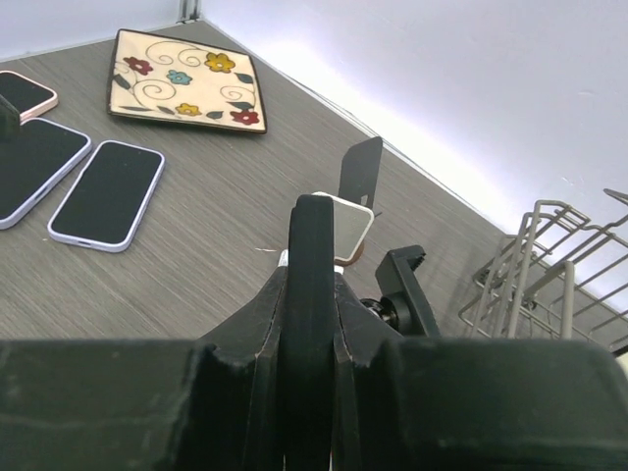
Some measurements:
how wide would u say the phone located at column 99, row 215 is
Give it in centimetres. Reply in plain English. That'd be about 8 centimeters.
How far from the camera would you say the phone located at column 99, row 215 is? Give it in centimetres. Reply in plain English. Its depth is about 39 centimeters.
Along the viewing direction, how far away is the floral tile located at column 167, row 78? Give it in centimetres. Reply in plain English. Roughly 56 centimeters from the viewpoint.
